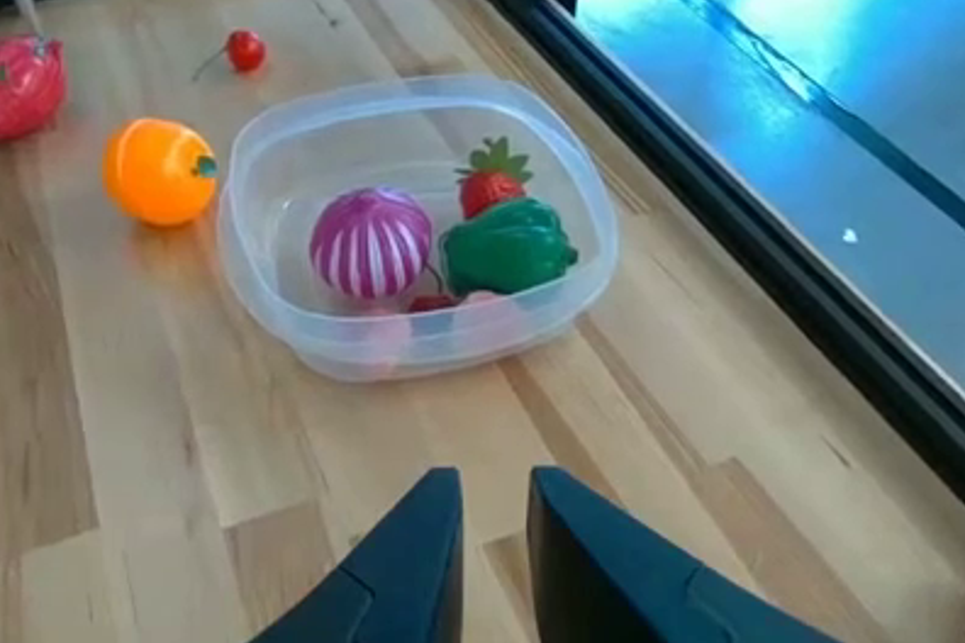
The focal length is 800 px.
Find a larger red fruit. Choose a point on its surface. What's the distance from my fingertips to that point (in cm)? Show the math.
Where the fingertips would meet: at (510, 505), depth ~ 10.9 cm
Larger red fruit: at (15, 84), depth ~ 44.0 cm
Ahead = object depth - fingertip depth = 44.0 - 10.9 = 33.1 cm
Right of the fingertips ~ -24.4 cm
Down from the fingertips ~ -17.8 cm
Straight-line distance = sqrt(ahead**2 + right**2 + down**2) = sqrt(33.1**2 + (-24.4)**2 + (-17.8)**2) = 44.8 cm
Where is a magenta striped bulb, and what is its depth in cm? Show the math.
Position in the image: (374, 232)
Edges: (346, 294), (397, 191)
Apparent size = sqrt((397 - 346)**2 + (294 - 191)**2) = 115 px
True size ~ 5.3 cm
Depth = focal length * true size / apparent size = 800 * 5.3 / 115 = 36.9 cm
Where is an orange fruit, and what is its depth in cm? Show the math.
Position in the image: (162, 166)
Edges: (159, 120), (159, 225)
Apparent size = 225 - 120 = 105 px
True size ~ 5.2 cm
Depth = focal length * true size / apparent size = 800 * 5.2 / 105 = 39.6 cm
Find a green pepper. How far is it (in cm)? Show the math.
Position in the image: (508, 252)
Edges: (448, 271), (560, 229)
Apparent size = sqrt((560 - 448)**2 + (271 - 229)**2) = 120 px
True size ~ 5.3 cm
Depth = focal length * true size / apparent size = 800 * 5.3 / 120 = 35.3 cm
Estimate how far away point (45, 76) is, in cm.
45.1
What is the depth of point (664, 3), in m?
2.427
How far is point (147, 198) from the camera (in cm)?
38.9
